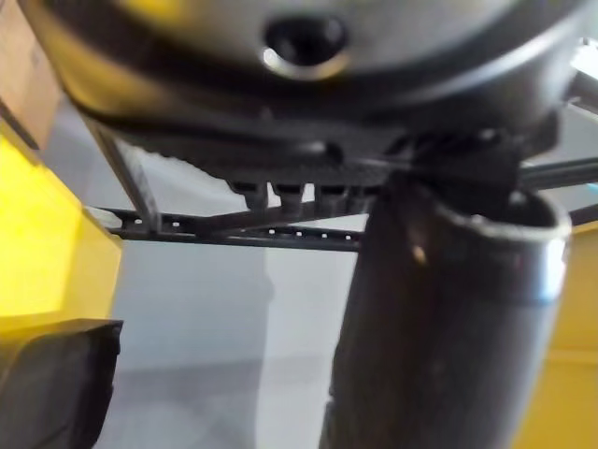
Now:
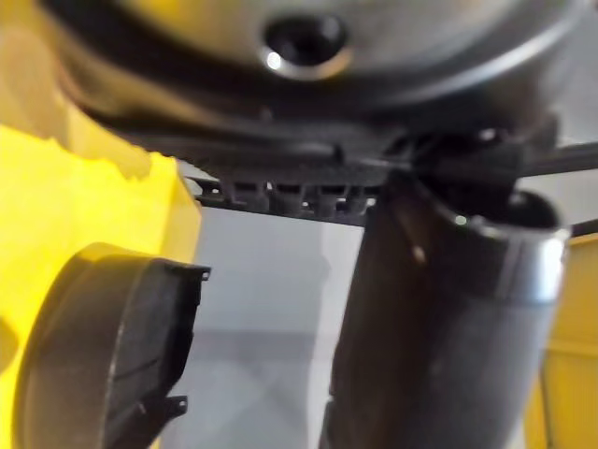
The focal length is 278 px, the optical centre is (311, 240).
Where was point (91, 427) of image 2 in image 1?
out of view
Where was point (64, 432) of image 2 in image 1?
out of view
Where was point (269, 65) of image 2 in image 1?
moved
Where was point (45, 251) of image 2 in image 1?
out of view
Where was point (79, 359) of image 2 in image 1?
out of view
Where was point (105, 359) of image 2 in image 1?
out of view
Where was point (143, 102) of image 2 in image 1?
on the gripper
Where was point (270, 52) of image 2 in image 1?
moved
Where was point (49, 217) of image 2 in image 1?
out of view
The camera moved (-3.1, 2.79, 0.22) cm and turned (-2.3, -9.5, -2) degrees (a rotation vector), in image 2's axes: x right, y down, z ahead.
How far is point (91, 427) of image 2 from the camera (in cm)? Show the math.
In image 1: out of view, so can't triangulate
Depth ≈ 12.9 cm
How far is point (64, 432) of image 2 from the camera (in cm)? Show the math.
In image 1: out of view, so can't triangulate
Depth ≈ 12.7 cm
